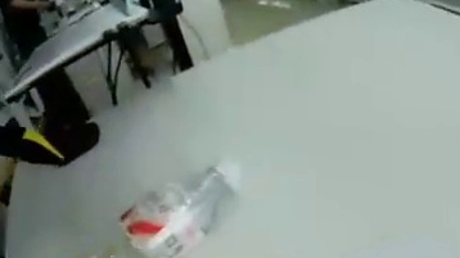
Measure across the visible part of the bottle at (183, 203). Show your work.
True size ≈ 5.2 cm
Edge pixels: (168, 185), (207, 231)
Apparent size = sqrt((207 - 168)^2 + (231 - 185)^2) = 60 px
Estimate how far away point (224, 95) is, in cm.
41.0
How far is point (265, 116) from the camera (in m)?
0.35
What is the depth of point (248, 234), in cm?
23.3
